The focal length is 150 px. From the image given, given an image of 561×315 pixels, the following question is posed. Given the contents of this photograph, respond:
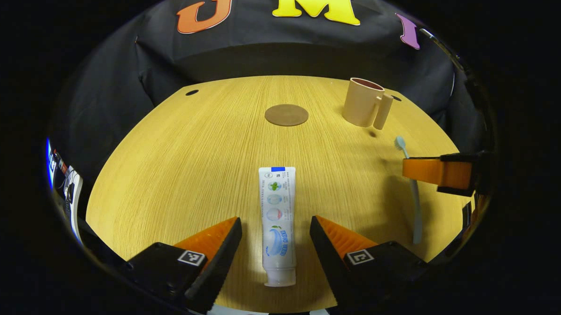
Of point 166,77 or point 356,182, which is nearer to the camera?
point 356,182

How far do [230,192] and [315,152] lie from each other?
0.443 ft

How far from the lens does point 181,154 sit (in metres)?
0.22

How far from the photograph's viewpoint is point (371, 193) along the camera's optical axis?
16.8cm

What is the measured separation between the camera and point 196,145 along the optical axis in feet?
0.76

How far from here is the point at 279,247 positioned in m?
0.11

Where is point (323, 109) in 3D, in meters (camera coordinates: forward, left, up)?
(0.313, -0.097, 0.124)

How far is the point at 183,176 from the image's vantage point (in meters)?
0.19

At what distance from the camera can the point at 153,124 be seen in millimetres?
297

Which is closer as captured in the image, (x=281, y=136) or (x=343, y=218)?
(x=343, y=218)

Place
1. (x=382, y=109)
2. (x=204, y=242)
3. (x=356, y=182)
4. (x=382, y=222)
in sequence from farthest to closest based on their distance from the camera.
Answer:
1. (x=382, y=109)
2. (x=356, y=182)
3. (x=382, y=222)
4. (x=204, y=242)

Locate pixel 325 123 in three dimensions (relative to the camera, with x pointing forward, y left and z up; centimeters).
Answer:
(27.2, -8.6, 7.4)

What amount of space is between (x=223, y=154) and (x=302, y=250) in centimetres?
18.2

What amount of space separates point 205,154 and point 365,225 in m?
0.25

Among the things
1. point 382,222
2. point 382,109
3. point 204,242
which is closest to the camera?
point 204,242

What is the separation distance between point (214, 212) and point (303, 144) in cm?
16.7

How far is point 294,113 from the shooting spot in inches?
11.53

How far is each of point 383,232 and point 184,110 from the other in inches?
19.91

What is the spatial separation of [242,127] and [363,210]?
0.802ft

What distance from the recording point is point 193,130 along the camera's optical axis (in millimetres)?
264

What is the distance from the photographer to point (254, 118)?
0.934 feet

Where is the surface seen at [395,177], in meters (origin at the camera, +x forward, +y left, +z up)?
(0.183, -0.179, -0.033)

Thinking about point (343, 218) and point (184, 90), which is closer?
point (343, 218)
